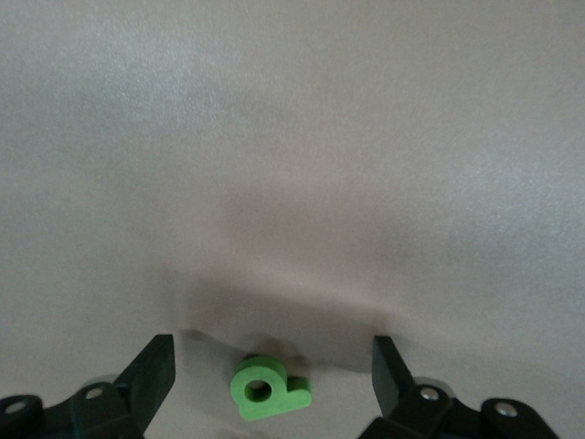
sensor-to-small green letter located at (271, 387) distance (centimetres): 15
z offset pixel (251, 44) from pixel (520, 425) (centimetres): 4
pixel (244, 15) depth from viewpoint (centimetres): 13
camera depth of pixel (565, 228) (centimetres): 14
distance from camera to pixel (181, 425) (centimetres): 16
